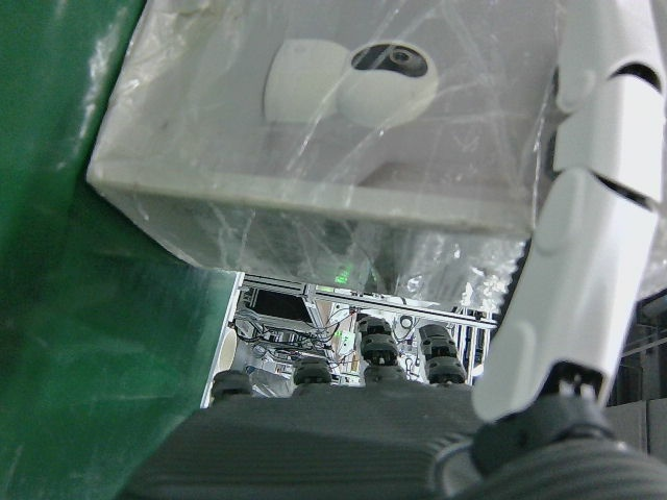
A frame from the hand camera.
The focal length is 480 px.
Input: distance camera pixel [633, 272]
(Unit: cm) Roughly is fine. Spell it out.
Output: Seven centimetres.
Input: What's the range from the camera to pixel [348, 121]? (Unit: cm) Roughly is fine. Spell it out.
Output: Eleven centimetres.
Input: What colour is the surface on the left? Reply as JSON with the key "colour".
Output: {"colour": "green"}
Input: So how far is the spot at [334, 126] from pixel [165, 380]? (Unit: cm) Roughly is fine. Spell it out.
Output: Fifteen centimetres.
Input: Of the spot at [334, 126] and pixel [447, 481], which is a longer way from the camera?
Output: The spot at [334, 126].
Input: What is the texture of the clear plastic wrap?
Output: It is wrinkled and shiny, with creases running across it.
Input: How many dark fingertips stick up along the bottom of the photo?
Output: Four fingertips
